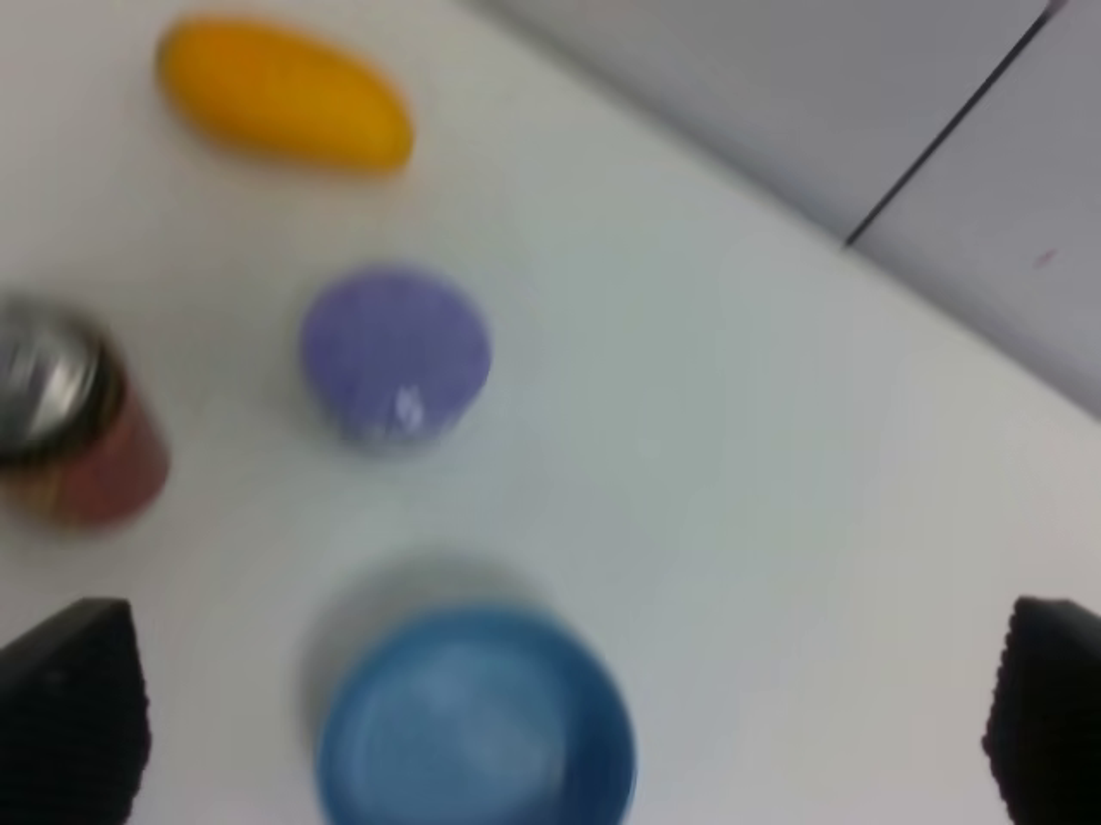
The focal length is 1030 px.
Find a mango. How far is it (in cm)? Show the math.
Pixel: (269, 90)
Opposite edges: (156, 61), (412, 125)
Span in the image = √((412 − 156)² + (125 − 61)²) = 264 px
Real span ≈ 11.1 cm
Depth = focal length × real span / span in the image = 1030 × 11.1 / 264 = 43.3 cm
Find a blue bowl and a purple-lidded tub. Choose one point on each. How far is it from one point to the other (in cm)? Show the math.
Blue bowl: pixel (479, 717), depth ≈ 40.6 cm
Purple-lidded tub: pixel (396, 342), depth ≈ 41.0 cm
Offset across the image ≈ 15.1 cm
Depth offset = 41.0 − 40.6 = 0.4 cm
Total distance = √(offset across the image² + depth offset²) = √(15.1² + 0.4²) = 15.1 cm
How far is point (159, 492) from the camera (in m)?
0.416
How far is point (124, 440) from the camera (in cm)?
35.9
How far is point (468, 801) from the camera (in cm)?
39.5
